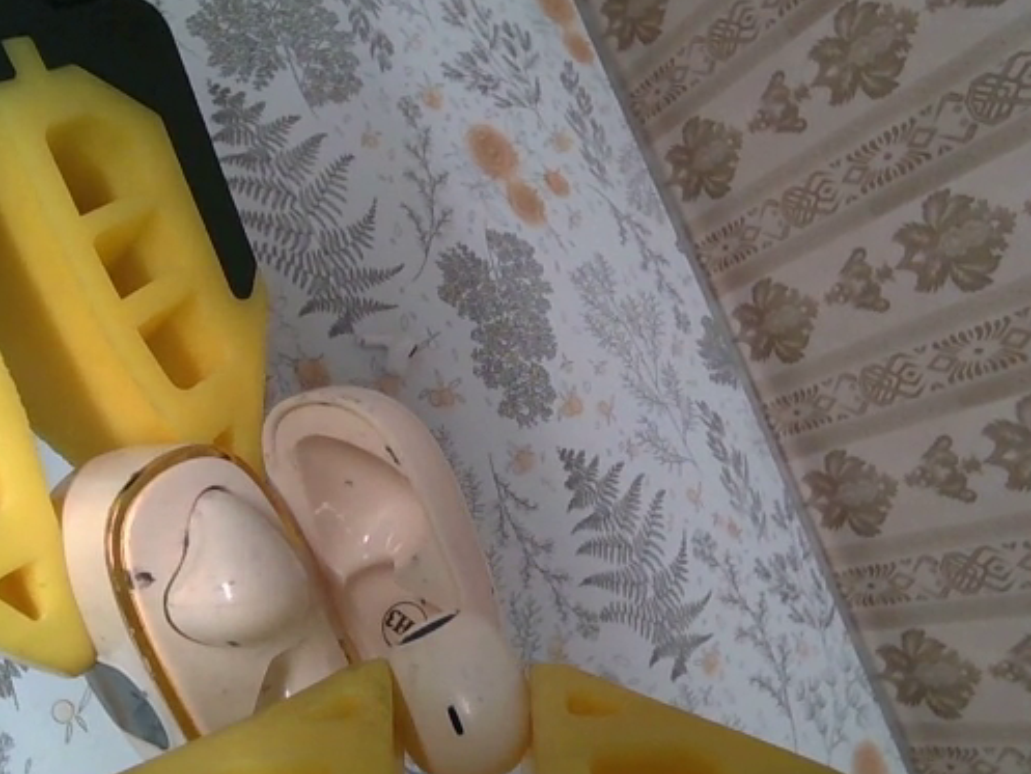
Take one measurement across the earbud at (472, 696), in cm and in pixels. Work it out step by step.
Physical size: about 1.3 cm
Edge pixels: (407, 711), (525, 685)
Size in the image = sqrt((525 - 407)^2 + (711 - 685)^2) = 121 px
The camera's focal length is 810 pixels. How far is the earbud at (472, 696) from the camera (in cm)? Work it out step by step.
Depth = focal length * physical size / size in the image = 810 * 1.3 / 121 = 8.7 cm
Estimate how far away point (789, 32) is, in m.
0.575
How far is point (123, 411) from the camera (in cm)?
10.2
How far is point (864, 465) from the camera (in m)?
0.599
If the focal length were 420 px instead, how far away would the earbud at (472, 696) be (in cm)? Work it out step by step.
Depth = focal length * physical size / size in the image = 420 * 1.3 / 121 = 4.5 cm
